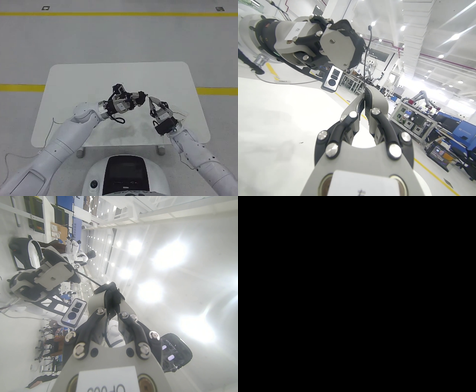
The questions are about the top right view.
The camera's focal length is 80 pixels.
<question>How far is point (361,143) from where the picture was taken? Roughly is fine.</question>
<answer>Approximately 0.44 metres.</answer>
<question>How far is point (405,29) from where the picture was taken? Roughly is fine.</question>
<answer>Approximately 4.95 metres.</answer>
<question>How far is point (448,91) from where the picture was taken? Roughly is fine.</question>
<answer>Approximately 5.79 metres.</answer>
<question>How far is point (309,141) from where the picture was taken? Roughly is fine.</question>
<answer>Approximately 0.31 metres.</answer>
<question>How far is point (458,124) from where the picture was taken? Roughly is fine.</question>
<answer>Approximately 2.20 metres.</answer>
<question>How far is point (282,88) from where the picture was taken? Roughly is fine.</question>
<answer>Approximately 0.52 metres.</answer>
